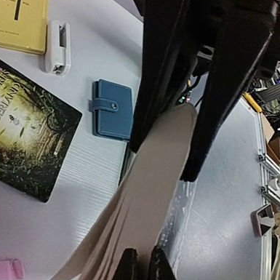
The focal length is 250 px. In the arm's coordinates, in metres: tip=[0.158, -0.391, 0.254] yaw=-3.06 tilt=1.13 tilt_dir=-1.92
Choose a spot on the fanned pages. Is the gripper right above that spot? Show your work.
Fanned pages: at (145, 186)
Spot straight below the gripper: (14, 247)
Error right in the image ≈ -0.005 m, after correcting for the viewing angle (in raw pixels, the point is right of the landing spot)
Error up in the image ≈ 0.029 m
Image right, in the arm's axes = (cos(yaw), sin(yaw)) = (cos(-3.06), sin(-3.06)) = (-0.997, -0.082)
Image up, in the arm's axes = (-sin(yaw), cos(yaw)) = (0.082, -0.997)
Move = error right × image right + error up × image up = -0.005 × (-0.997, -0.082) + 0.029 × (0.082, -0.997) = (0.007, -0.029) m
Goal = tip + move = (0.158, -0.391) + (0.007, -0.029) = (0.165, -0.420) m
Length of the move = √(0.007² + (-0.029)²) = 0.030 m
Lined up (within 0.02 m)? 0.030 ≥ 0.02, so no
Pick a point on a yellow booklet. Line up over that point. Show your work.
Yellow booklet: at (7, 4)
Spot straight below the gripper: (14, 247)
Error right in the image ≈ -0.127 m
Error up in the image ≈ 0.356 m
Image right, in the arm's axes = (cos(yaw), sin(yaw)) = (cos(-3.06), sin(-3.06)) = (-0.997, -0.082)
Image up, in the arm's axes = (-sin(yaw), cos(yaw)) = (0.082, -0.997)
Move = error right × image right + error up × image up = -0.127 × (-0.997, -0.082) + 0.356 × (0.082, -0.997) = (0.156, -0.345) m
Goal = tip + move = (0.158, -0.391) + (0.156, -0.345) = (0.314, -0.736) m
Length of the move = √(0.156² + (-0.345)²) = 0.379 m
Lined up already (within 0.02 m)? 0.379 ≥ 0.02, so no
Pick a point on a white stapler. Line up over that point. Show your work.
White stapler: at (57, 46)
Spot straight below the gripper: (14, 247)
Error right in the image ≈ -0.014 m, after correcting for the viewing angle (in raw pixels, the point is right of the landing spot)
Error up in the image ≈ 0.303 m
Image right, in the arm's axes = (cos(yaw), sin(yaw)) = (cos(-3.06), sin(-3.06)) = (-0.997, -0.082)
Image up, in the arm's axes = (-sin(yaw), cos(yaw)) = (0.082, -0.997)
Move = error right × image right + error up × image up = -0.014 × (-0.997, -0.082) + 0.303 × (0.082, -0.997) = (0.039, -0.301) m
Goal = tip + move = (0.158, -0.391) + (0.039, -0.301) = (0.197, -0.692) m
Length of the move = √(0.039² + (-0.301)²) = 0.304 m
Lined up already (within 0.02 m)? 0.304 ≥ 0.02, so no
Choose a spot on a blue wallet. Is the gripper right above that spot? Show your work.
Blue wallet: at (113, 110)
Spot straight below the gripper: (14, 247)
Error right in the image ≈ 0.113 m
Error up in the image ≈ 0.237 m
Image right, in the arm's axes = (cos(yaw), sin(yaw)) = (cos(-3.06), sin(-3.06)) = (-0.997, -0.082)
Image up, in the arm's axes = (-sin(yaw), cos(yaw)) = (0.082, -0.997)
Move = error right × image right + error up × image up = 0.113 × (-0.997, -0.082) + 0.237 × (0.082, -0.997) = (-0.093, -0.246) m
Goal = tip + move = (0.158, -0.391) + (-0.093, -0.246) = (0.065, -0.637) m
Length of the move = √((-0.093)² + (-0.246)²) = 0.263 m
Lined up (within 0.02 m)? 0.263 ≥ 0.02, so no
